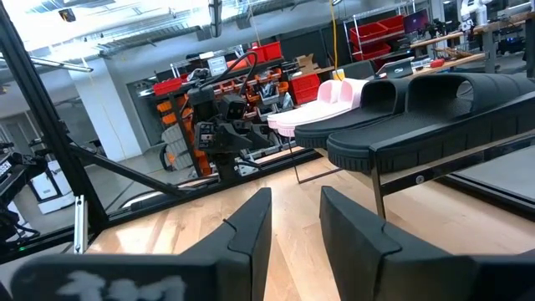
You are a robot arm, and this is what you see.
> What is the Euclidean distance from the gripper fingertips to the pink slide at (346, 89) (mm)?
392
